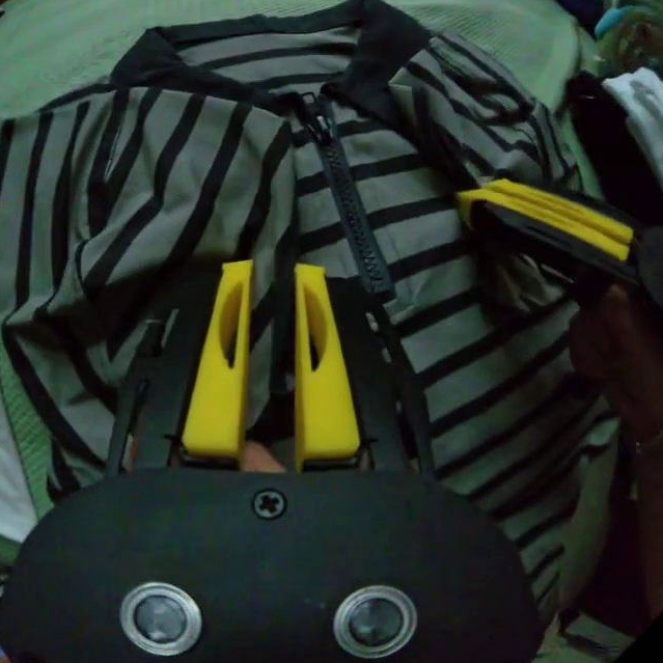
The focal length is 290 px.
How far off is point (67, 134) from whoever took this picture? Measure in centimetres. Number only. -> 11.3
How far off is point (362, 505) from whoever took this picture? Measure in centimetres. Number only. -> 5.4
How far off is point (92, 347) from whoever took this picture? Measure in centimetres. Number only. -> 13.0
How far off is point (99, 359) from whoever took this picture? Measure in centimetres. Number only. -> 13.2
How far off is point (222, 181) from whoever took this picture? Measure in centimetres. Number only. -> 14.9
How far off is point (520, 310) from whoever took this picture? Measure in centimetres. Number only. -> 20.0
